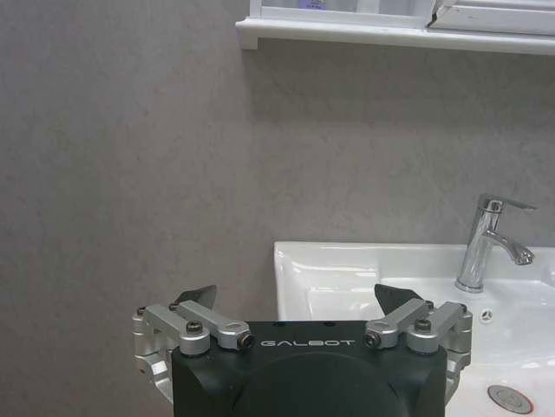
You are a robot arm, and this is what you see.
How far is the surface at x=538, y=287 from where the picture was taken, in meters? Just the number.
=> 0.691
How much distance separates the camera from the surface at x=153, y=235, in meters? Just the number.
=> 0.681
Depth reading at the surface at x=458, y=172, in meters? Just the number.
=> 0.681
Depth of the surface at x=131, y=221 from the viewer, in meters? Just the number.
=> 0.671
